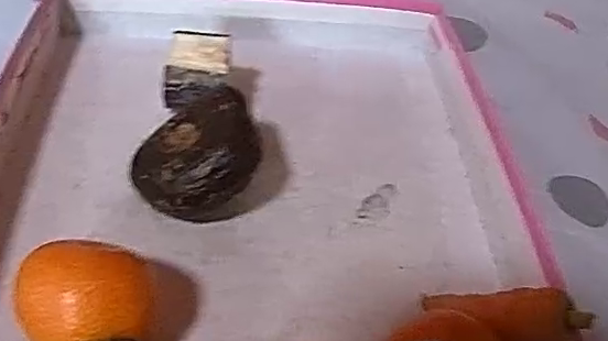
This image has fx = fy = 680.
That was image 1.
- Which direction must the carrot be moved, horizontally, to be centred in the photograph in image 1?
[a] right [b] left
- b
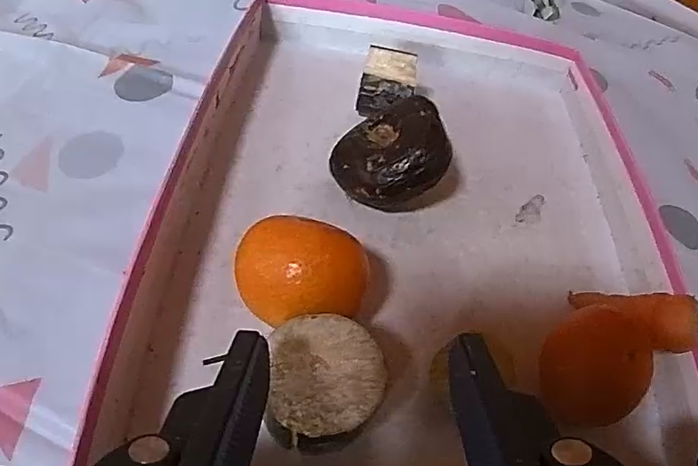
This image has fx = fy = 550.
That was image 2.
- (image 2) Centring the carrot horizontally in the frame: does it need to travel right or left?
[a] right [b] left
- b
